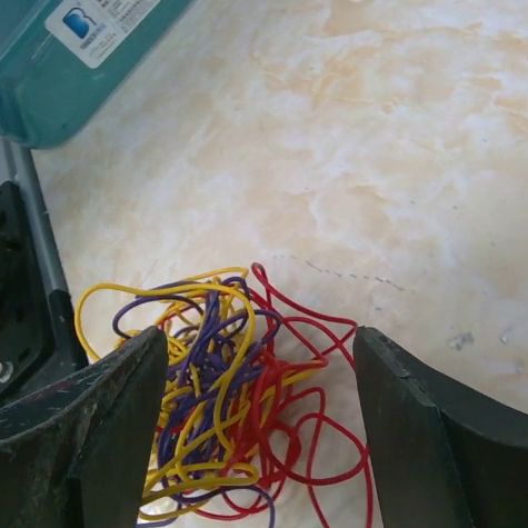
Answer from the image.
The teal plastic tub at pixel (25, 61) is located 29.7 centimeters from the end effector's fingertips.
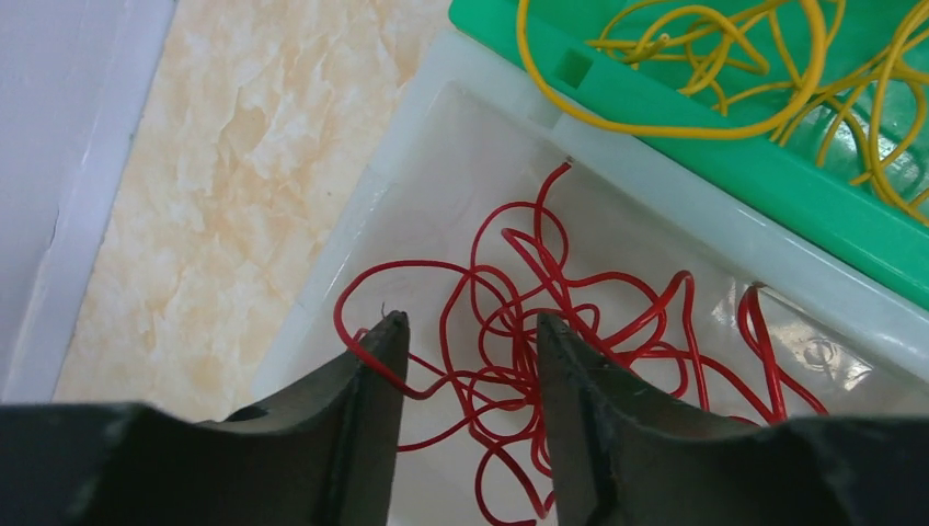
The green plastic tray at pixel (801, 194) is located 9.3 centimeters from the end effector's fingertips.
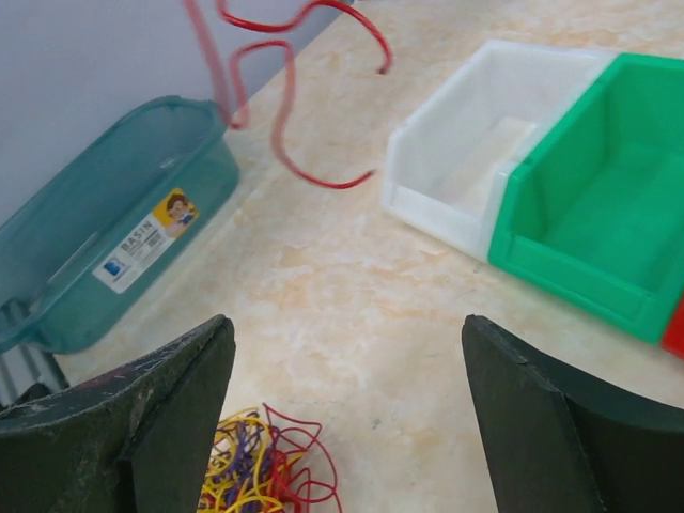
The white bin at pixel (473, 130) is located 35.2 centimeters from the end effector's fingertips.
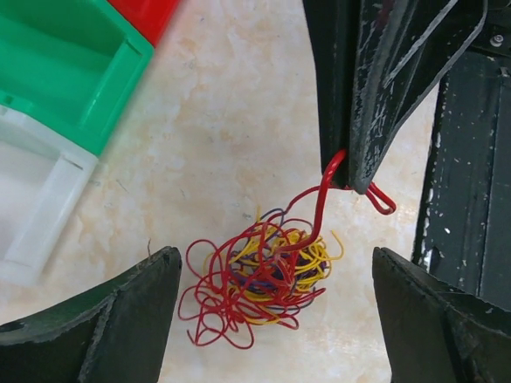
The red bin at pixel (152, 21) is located 31.1 centimeters from the end effector's fingertips.
